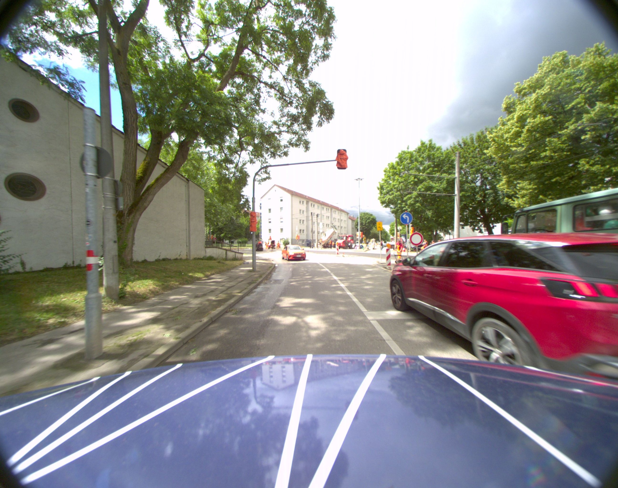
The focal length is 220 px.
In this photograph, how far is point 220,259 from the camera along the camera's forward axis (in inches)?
587

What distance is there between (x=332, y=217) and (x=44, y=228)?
246 feet

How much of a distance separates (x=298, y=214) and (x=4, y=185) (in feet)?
174

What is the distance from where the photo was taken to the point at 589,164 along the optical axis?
12899 mm

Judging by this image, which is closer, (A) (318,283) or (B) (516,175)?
(A) (318,283)

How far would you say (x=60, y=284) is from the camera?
5.87m

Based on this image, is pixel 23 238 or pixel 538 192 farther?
pixel 538 192

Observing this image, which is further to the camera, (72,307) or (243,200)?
(243,200)

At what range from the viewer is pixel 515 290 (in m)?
2.44

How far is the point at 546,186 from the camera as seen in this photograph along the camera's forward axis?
52.0 feet

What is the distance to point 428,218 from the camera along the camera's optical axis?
3151 centimetres

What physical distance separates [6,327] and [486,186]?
36.0 m

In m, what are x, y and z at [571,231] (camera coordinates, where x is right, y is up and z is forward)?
(4.98, 0.29, 4.13)

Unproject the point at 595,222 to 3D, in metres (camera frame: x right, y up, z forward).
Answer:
(5.20, 0.43, 3.95)

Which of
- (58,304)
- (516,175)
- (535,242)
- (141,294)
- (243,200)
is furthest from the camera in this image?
(516,175)

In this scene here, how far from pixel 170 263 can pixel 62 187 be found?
192 inches

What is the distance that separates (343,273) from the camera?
12431 millimetres

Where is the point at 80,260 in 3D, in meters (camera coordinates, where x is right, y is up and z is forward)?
(-8.75, -0.54, 8.27)

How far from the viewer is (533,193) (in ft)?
50.2

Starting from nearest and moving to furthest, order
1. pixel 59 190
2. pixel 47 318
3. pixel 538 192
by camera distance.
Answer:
pixel 47 318 → pixel 59 190 → pixel 538 192

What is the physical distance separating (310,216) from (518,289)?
6302 centimetres

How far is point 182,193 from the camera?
40.6 ft

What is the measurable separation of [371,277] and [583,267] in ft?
29.7
